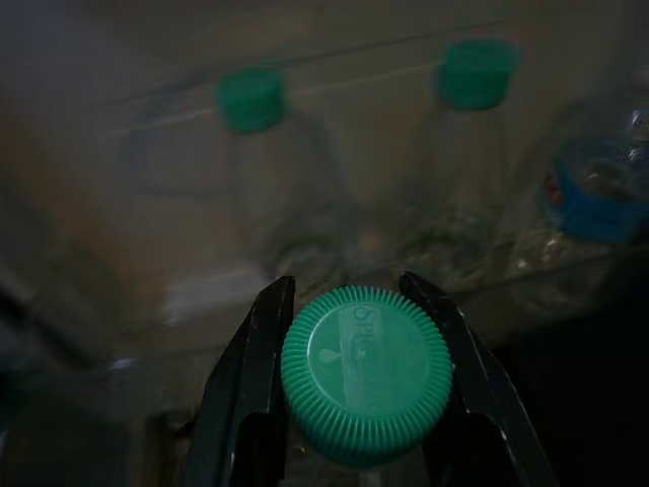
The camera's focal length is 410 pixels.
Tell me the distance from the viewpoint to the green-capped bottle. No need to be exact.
Measured from the camera, the green-capped bottle is 7 centimetres away.
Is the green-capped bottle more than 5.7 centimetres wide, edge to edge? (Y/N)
N
